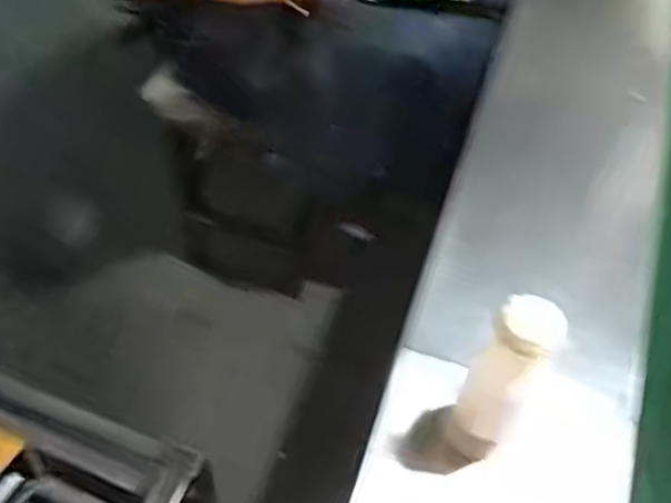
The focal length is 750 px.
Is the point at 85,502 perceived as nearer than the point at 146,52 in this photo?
Yes

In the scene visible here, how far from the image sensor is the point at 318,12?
1.308m

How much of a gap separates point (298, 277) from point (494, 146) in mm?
613

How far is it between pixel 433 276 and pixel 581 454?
0.214 metres

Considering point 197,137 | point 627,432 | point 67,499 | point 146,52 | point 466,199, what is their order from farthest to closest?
point 197,137 > point 146,52 > point 67,499 > point 466,199 > point 627,432

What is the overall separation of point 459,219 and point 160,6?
63.3 centimetres

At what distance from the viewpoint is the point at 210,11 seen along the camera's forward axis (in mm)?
1227

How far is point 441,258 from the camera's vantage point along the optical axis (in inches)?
29.89

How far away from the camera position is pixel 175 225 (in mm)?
1503

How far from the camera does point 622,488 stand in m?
0.669

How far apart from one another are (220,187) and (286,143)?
15.2 centimetres

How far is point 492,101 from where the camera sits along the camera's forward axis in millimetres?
942

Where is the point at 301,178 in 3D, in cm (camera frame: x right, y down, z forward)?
(-6.6, -13.8, 142.7)

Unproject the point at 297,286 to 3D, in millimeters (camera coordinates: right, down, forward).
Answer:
(-73, 68, 1455)

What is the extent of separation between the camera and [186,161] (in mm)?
1396

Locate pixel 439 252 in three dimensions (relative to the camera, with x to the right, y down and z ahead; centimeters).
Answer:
(10.5, 0.1, 76.2)

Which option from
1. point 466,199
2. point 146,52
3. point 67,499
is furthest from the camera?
point 146,52

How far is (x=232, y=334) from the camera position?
1457 millimetres

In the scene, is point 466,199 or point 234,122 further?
point 234,122

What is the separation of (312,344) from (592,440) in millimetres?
802

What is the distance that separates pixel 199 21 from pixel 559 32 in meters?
0.594

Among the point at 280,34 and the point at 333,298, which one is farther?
the point at 333,298

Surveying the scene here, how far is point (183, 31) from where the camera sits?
1.239 meters
